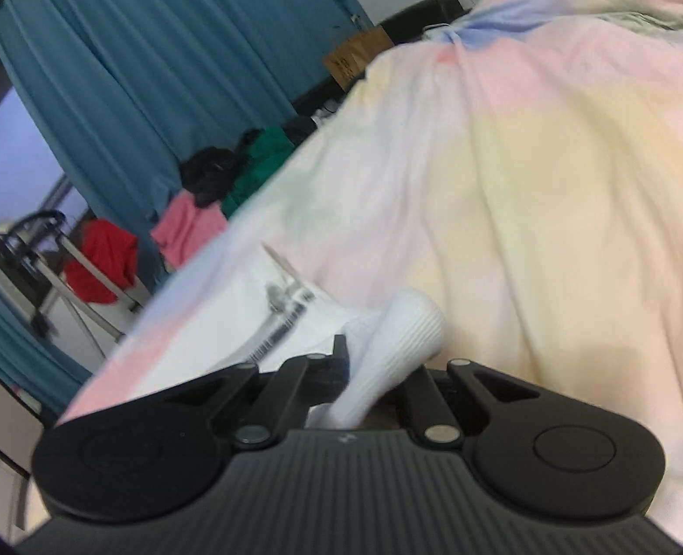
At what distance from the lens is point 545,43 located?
26.7 cm

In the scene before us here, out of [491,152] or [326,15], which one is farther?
[326,15]

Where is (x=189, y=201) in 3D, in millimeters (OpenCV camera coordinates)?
(-610, -301, 1178)

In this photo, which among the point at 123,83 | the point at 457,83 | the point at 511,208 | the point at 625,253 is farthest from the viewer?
the point at 123,83

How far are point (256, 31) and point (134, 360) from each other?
1.57m

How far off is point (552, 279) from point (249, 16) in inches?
68.06

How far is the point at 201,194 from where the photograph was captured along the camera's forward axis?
1.15m

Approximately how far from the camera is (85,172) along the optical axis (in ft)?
3.50

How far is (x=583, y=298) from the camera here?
11.0cm

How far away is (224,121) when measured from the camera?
1331 mm

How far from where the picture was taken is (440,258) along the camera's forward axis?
6.65 inches

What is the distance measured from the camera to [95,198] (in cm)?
110.6

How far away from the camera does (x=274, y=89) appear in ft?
4.41

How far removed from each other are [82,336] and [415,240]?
1.93m

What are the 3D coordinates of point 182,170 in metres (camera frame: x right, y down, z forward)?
(-0.721, -0.478, 1.285)

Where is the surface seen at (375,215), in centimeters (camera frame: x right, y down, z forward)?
(2.4, -4.5, 23.2)

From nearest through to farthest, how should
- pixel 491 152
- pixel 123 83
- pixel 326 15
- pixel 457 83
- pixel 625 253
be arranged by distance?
pixel 625 253
pixel 491 152
pixel 457 83
pixel 123 83
pixel 326 15

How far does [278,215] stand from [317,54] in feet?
4.98

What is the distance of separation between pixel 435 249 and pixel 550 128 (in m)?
0.13

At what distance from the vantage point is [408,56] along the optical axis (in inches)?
17.45

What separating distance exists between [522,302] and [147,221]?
1.52 m

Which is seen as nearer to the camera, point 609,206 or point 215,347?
point 609,206

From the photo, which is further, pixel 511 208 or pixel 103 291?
pixel 103 291
